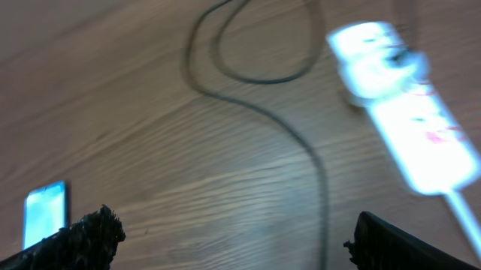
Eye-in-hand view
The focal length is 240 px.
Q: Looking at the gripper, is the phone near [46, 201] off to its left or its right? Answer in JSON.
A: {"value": "left"}
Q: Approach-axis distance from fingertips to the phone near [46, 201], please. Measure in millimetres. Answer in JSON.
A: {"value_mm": 214}
